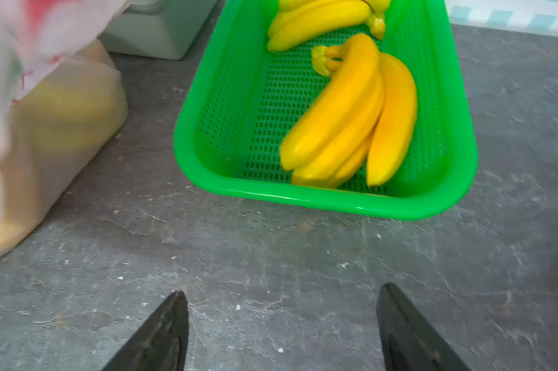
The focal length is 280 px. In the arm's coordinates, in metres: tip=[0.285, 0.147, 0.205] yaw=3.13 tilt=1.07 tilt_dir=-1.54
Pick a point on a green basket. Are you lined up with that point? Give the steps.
Green basket: at (318, 203)
Going straight down, the gripper lands at: (297, 344)
Gap right in the picture ≈ 0.023 m
Gap up in the picture ≈ 0.087 m
Picture right, in the arm's axes = (cos(yaw), sin(yaw)) = (cos(3.13), sin(3.13)) = (-1.000, 0.012)
Picture up, in the arm's axes = (-sin(yaw), cos(yaw)) = (-0.012, -1.000)
Move = gap right × picture right + gap up × picture up = 0.023 × (-1.000, 0.012) + 0.087 × (-0.012, -1.000) = (-0.024, -0.087) m
New position = tip + move = (0.285, 0.147) + (-0.024, -0.087) = (0.261, 0.060) m
Length of the move = √((-0.024)² + (-0.087)²) = 0.090 m
Lined up (within 0.02 m)? 0.090 ≥ 0.02, so no
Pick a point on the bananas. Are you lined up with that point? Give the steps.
Bananas: at (353, 117)
Going straight down, the gripper lands at: (297, 344)
Gap right in the picture ≈ 0.064 m
Gap up in the picture ≈ 0.176 m
Picture right, in the arm's axes = (cos(yaw), sin(yaw)) = (cos(3.13), sin(3.13)) = (-1.000, 0.012)
Picture up, in the arm's axes = (-sin(yaw), cos(yaw)) = (-0.012, -1.000)
Move = gap right × picture right + gap up × picture up = 0.064 × (-1.000, 0.012) + 0.176 × (-0.012, -1.000) = (-0.066, -0.175) m
New position = tip + move = (0.285, 0.147) + (-0.066, -0.175) = (0.219, -0.028) m
Length of the move = √((-0.066)² + (-0.175)²) = 0.187 m
Lined up (within 0.02 m)? 0.187 ≥ 0.02, so no
